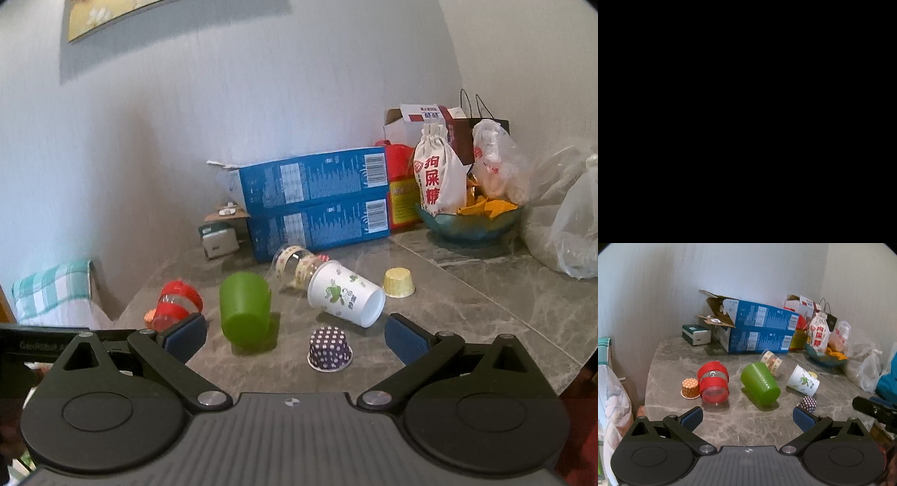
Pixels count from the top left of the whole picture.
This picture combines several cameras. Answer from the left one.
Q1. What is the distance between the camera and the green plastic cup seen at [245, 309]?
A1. That's 31.0 cm.

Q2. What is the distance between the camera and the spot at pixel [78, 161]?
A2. That's 64.6 cm.

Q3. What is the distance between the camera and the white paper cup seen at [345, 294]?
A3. That's 30.7 cm.

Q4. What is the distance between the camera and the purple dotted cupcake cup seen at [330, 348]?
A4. That's 26.2 cm.

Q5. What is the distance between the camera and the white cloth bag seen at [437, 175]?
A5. That's 47.0 cm.

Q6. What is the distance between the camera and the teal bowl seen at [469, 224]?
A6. That's 42.8 cm.

